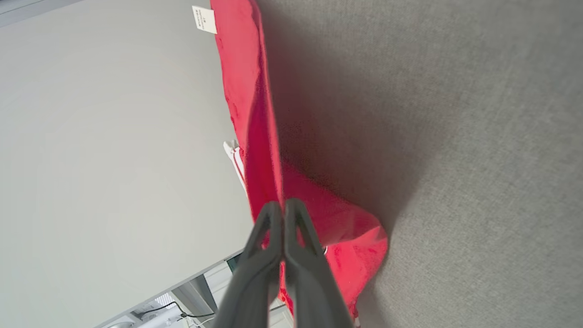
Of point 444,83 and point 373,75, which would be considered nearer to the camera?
point 444,83

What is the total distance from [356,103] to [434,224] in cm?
8.4

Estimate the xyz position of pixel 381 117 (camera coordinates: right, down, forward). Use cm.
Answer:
(5.0, -2.6, 17.7)

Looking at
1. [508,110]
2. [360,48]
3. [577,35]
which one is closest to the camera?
[577,35]

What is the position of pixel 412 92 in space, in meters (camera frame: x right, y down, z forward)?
(0.057, -0.034, 0.151)

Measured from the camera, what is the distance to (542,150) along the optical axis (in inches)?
4.36

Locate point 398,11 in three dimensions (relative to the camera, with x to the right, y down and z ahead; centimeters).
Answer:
(4.6, -6.6, 14.0)

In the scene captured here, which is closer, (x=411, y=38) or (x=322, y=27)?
(x=411, y=38)

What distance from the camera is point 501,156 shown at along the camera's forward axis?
0.12 metres

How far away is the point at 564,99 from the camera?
9.9cm

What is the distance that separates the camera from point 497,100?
117 millimetres

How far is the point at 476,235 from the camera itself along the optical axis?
0.15 metres

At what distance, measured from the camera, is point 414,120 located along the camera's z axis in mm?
157

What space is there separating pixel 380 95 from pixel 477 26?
0.06 m

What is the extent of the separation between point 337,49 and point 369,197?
10.3cm

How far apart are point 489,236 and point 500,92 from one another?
2.77 inches

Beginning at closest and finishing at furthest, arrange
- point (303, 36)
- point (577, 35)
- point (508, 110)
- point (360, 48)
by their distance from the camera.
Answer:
point (577, 35)
point (508, 110)
point (360, 48)
point (303, 36)

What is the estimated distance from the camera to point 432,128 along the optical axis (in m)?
0.15

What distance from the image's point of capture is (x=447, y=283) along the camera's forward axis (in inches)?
7.48

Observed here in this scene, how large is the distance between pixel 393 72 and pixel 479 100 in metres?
0.04

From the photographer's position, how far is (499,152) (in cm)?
12.5

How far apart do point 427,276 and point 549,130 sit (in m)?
0.13

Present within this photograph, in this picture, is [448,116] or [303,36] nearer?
[448,116]
